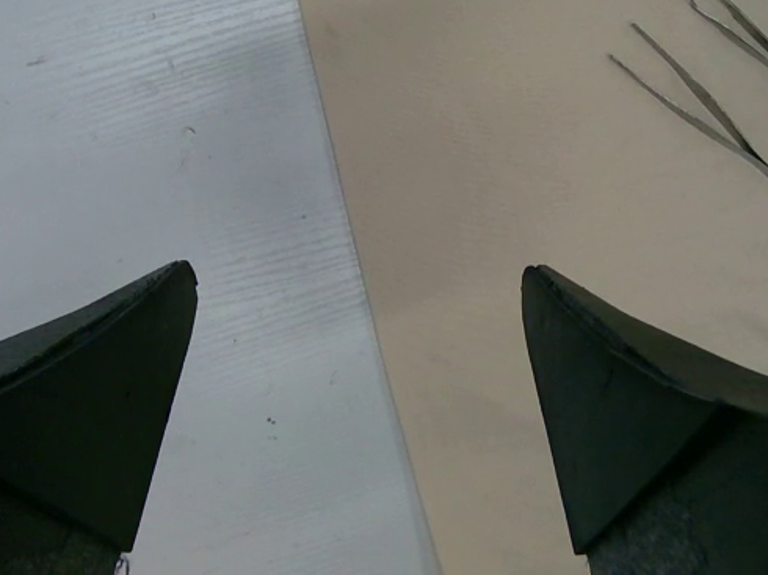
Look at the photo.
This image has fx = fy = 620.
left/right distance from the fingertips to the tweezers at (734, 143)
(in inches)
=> Right by 8.0 inches.
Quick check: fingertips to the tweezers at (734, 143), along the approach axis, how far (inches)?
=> 6.7 inches.
